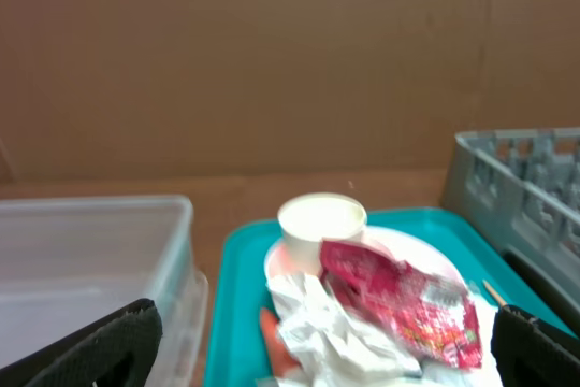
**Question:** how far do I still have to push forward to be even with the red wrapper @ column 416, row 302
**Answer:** 5.1 inches

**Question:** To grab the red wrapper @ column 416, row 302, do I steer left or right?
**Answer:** right

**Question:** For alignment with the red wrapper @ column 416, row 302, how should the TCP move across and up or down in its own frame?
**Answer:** right: 2.7 inches, down: 4.6 inches

